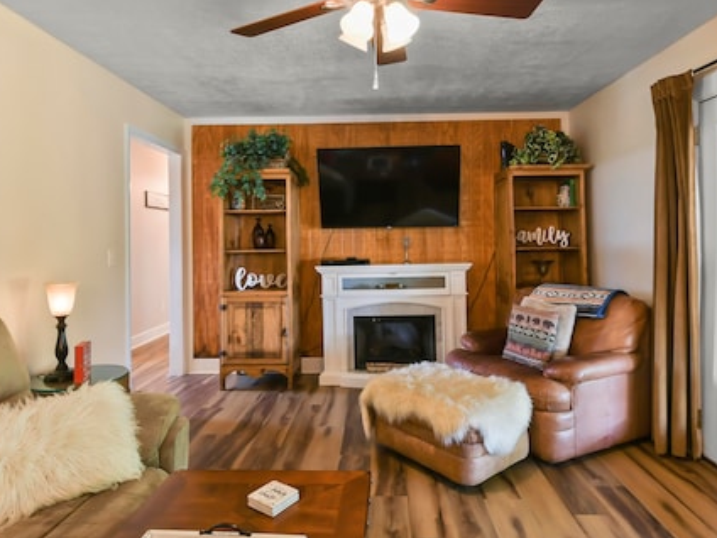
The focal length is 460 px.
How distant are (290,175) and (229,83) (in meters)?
0.86

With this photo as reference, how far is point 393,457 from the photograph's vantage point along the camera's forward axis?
9.20 feet

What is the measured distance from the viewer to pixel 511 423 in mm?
2421

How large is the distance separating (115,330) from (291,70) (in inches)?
86.3

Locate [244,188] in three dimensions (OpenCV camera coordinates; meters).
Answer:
(-0.95, -0.69, 3.93)

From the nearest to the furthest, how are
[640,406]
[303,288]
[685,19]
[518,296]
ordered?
[685,19] → [640,406] → [518,296] → [303,288]

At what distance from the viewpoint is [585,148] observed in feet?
12.7

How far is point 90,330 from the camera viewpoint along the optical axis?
3103mm

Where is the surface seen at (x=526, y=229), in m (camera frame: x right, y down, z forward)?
(1.56, -0.38, 4.20)

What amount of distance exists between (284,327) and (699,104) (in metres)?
3.29

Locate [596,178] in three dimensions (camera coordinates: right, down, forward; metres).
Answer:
(1.99, -0.76, 3.74)

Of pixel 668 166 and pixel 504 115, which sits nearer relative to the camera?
pixel 668 166

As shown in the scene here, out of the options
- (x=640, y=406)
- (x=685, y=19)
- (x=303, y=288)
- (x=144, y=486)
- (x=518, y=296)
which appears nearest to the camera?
(x=144, y=486)

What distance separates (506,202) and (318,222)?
67.9 inches

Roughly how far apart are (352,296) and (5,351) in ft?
8.30

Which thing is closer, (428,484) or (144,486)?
(144,486)

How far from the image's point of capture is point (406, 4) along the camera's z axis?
2.00 m

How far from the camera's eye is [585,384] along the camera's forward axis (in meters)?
2.62

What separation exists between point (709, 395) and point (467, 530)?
1582mm

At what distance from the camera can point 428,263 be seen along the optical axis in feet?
14.3

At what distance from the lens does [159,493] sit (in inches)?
62.0

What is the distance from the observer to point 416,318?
413 cm
